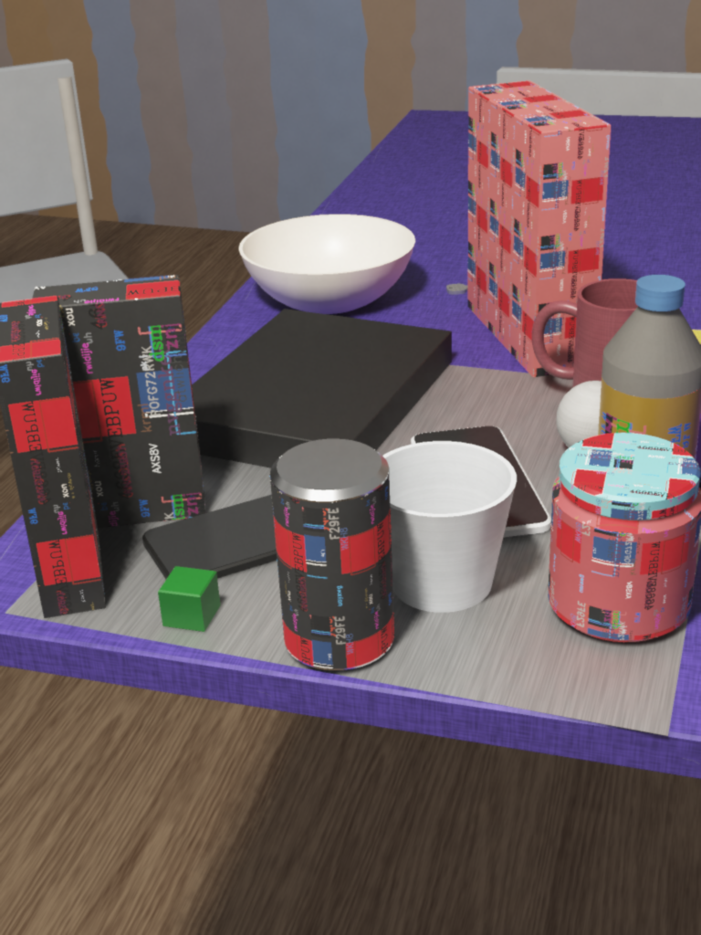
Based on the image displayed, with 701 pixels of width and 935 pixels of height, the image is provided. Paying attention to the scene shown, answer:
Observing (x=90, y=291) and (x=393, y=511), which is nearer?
(x=393, y=511)

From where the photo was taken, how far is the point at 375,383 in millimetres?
977

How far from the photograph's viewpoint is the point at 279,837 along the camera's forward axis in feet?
5.779

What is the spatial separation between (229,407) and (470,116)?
1.175 ft

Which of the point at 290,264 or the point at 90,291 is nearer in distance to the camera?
the point at 90,291

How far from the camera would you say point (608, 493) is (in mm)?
683

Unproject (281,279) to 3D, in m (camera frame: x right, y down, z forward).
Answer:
(-0.063, -0.172, 1.130)

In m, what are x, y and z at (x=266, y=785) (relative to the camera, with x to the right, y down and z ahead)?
(-0.125, 0.478, 1.853)

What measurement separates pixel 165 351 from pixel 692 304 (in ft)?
1.894

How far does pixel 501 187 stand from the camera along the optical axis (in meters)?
1.042

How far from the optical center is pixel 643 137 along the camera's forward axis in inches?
66.01

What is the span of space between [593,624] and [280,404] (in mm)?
333

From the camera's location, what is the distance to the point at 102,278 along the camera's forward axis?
2.456 m

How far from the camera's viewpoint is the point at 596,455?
720 millimetres

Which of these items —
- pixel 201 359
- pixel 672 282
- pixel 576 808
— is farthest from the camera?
pixel 576 808

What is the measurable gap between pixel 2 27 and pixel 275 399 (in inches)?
139.07

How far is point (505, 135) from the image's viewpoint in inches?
39.92
